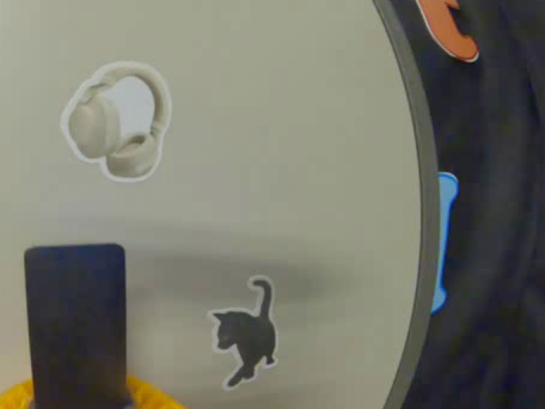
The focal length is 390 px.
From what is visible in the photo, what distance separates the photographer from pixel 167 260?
155mm

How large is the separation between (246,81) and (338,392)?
190mm

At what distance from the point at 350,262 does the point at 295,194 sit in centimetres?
4.9

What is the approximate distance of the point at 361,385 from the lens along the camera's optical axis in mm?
207

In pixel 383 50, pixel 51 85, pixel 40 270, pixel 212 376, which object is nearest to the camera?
pixel 40 270

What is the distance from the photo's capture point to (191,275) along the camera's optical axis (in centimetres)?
16.0

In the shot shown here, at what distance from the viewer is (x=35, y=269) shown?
95mm

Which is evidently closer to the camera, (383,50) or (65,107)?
(65,107)

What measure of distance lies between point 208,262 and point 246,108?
0.256ft

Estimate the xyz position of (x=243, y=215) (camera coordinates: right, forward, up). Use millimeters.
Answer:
(-13, 168, -6)

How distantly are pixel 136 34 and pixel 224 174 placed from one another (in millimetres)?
80

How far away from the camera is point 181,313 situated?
15.8 centimetres

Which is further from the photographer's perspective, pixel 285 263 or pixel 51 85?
pixel 285 263

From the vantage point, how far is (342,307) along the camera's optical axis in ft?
0.63

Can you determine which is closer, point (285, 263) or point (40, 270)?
point (40, 270)

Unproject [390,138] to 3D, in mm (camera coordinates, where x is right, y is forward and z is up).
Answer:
(67, 200, 38)

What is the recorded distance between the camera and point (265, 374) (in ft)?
0.59

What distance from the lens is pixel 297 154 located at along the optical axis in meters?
0.18

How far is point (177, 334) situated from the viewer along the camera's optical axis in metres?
0.16

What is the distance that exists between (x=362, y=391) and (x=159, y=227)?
0.17 metres

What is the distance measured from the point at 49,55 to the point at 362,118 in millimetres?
153

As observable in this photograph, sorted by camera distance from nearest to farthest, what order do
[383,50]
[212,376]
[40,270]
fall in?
[40,270], [212,376], [383,50]

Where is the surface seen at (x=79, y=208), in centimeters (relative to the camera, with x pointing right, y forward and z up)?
(-7.7, 13.9, -0.2)
